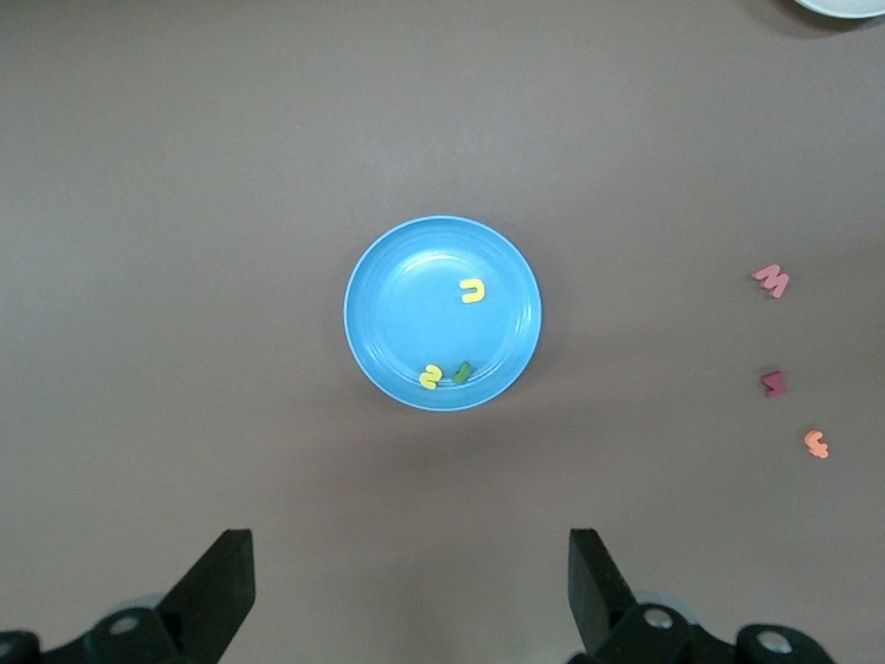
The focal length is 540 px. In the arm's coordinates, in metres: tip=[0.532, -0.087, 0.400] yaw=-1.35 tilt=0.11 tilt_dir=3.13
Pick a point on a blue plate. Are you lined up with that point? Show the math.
Blue plate: pixel (410, 321)
Spot straight below the gripper: (446, 322)
Offset right in the picture ≈ -0.038 m
Offset up in the picture ≈ 0.001 m
Picture right, in the arm's axes = (cos(yaw), sin(yaw)) = (cos(-1.35), sin(-1.35)) = (0.219, -0.976)
Picture up, in the arm's axes = (-sin(yaw), cos(yaw)) = (0.976, 0.219)
Move = offset right × picture right + offset up × picture up = -0.038 × (0.219, -0.976) + 0.001 × (0.976, 0.219) = (-0.007, 0.037) m
Target = tip + move = (0.532, -0.087) + (-0.007, 0.037) = (0.525, -0.050) m
Length of the move = √((-0.007)² + 0.037²) = 0.038 m
Lined up (within 0.02 m)? 0.038 ≥ 0.02, so no
